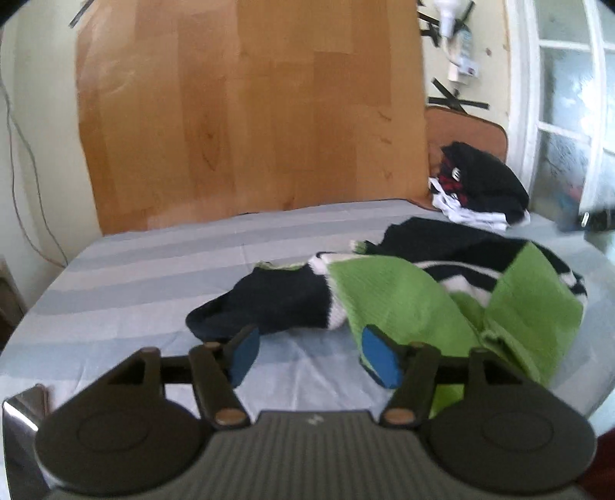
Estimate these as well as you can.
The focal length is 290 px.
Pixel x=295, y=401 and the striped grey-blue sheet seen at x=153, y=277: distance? 0.287 meters
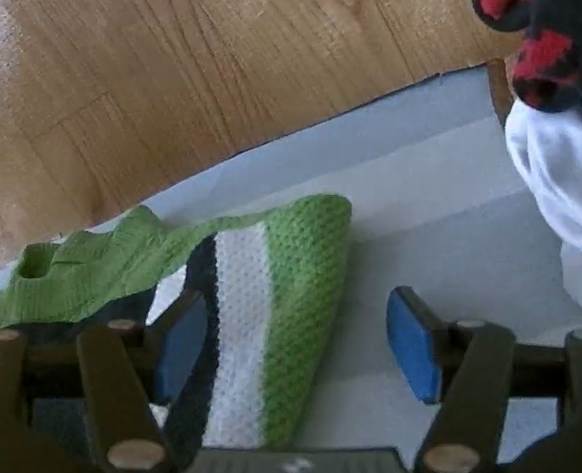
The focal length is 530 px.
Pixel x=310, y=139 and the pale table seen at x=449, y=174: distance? 0.102 meters
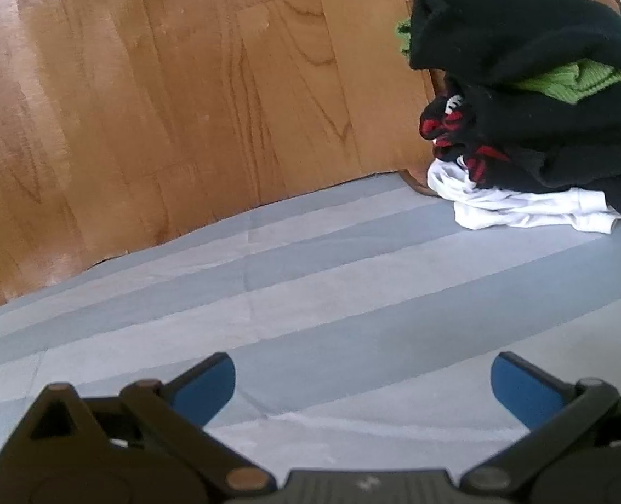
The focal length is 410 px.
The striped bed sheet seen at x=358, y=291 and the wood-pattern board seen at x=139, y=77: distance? 0.312 meters
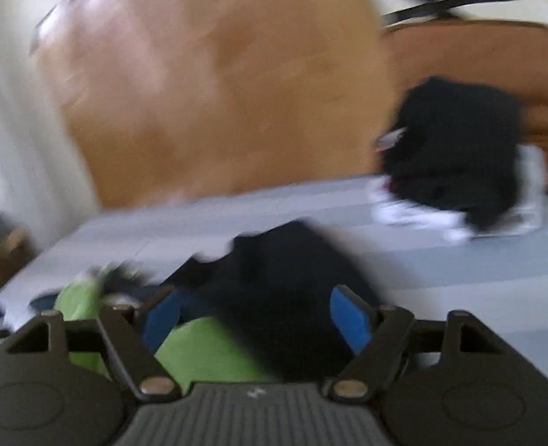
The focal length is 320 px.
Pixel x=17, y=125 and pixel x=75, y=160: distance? 0.245 meters
